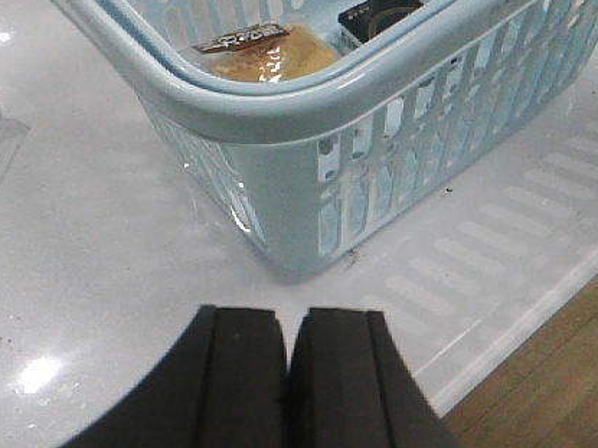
Which sits closer to the camera, the spot at pixel (499, 18) or the spot at pixel (20, 66), in this frame? Use a full sentence. Of the spot at pixel (499, 18) and the spot at pixel (20, 66), the shallower in depth is the spot at pixel (499, 18).
Which has more distance from the camera: the spot at pixel (523, 36) or the spot at pixel (54, 291)? Use a full sentence. In this photo, of the spot at pixel (54, 291) and the spot at pixel (523, 36), the more distant one is the spot at pixel (54, 291).
How far away does the spot at pixel (549, 32) sit from the point where this was shot? Roughly is fine. Use a full sentence. The z-distance from the camera to the spot at pixel (549, 32) is 0.37 m.
How far is the spot at pixel (558, 78) from where the picture was taken? Roughly is fine. Use a full sentence. The z-distance from the camera to the spot at pixel (558, 78) is 0.44 m.
I'm wondering how far the spot at pixel (54, 291) is from the spot at pixel (558, 78). Roughly is fine. Use a full sentence. Between the spot at pixel (558, 78) and the spot at pixel (54, 291), the distance is 0.33 m.
Now find how far the spot at pixel (20, 66) is from the spot at pixel (549, 32). Roughly is fine. Use a full sentence. The estimated distance from the spot at pixel (20, 66) to the spot at pixel (549, 32) is 0.38 m.
